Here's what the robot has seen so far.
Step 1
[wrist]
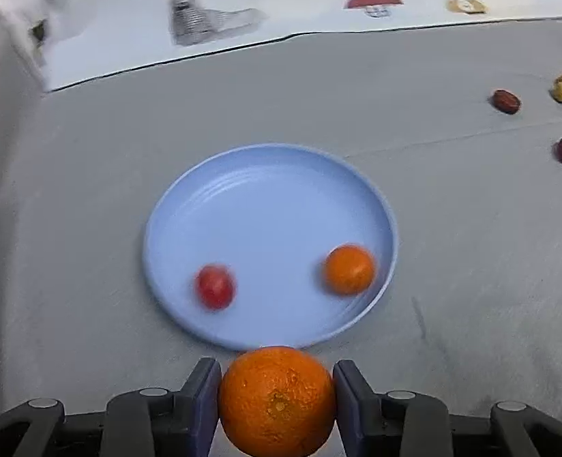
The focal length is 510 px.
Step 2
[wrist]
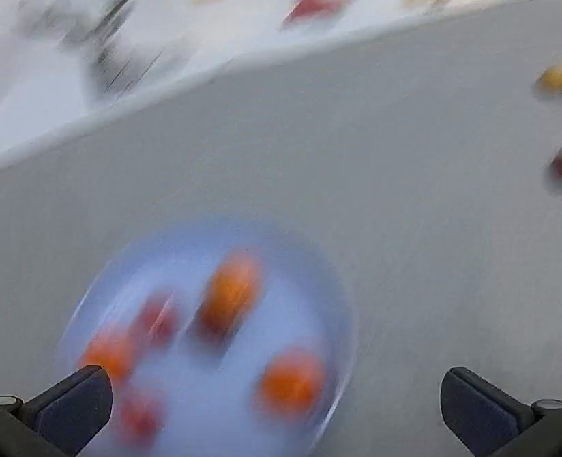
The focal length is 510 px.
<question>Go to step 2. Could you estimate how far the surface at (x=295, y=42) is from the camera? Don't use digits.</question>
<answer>Fifty-five centimetres</answer>
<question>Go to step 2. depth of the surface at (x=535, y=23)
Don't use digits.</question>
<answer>Fifty-two centimetres</answer>
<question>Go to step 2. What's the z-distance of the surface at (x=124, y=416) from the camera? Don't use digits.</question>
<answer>Thirty-one centimetres</answer>
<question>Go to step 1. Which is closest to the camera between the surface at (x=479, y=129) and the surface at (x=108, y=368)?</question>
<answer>The surface at (x=108, y=368)</answer>
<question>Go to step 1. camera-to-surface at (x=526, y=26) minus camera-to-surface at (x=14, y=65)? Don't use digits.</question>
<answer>Fourteen centimetres</answer>
